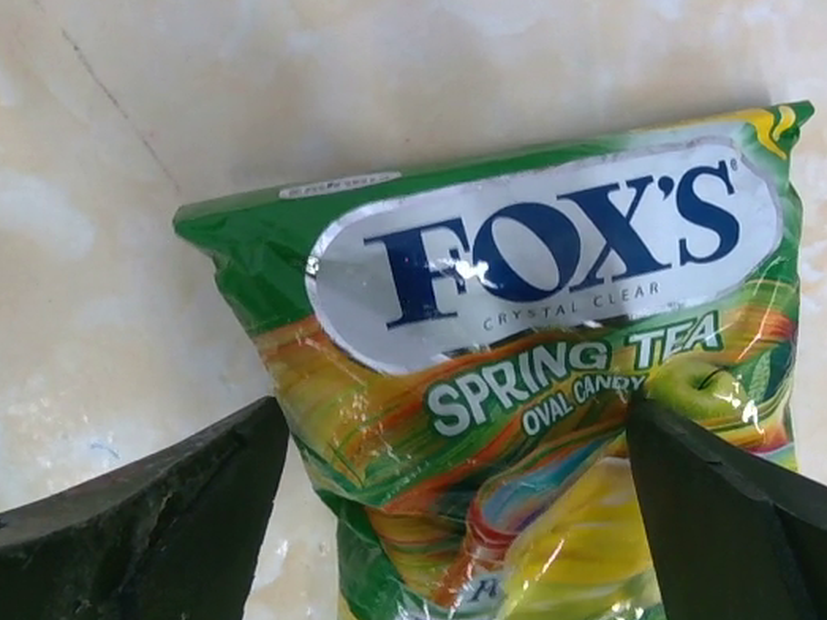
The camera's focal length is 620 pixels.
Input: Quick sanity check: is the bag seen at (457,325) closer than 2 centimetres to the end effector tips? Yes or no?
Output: no
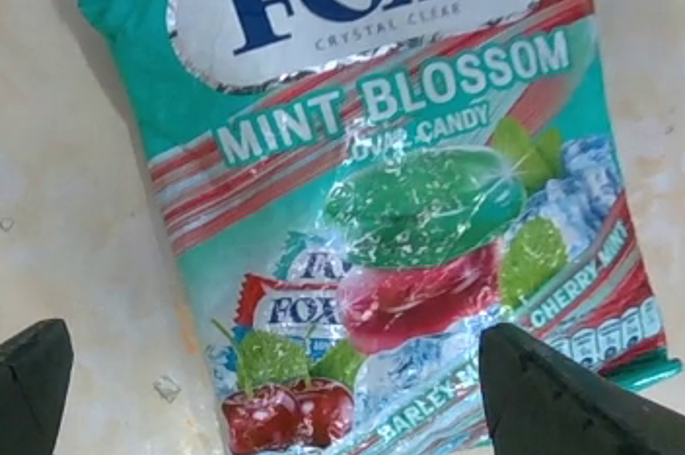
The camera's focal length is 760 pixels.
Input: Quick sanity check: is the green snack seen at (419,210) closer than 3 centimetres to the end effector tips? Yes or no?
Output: no
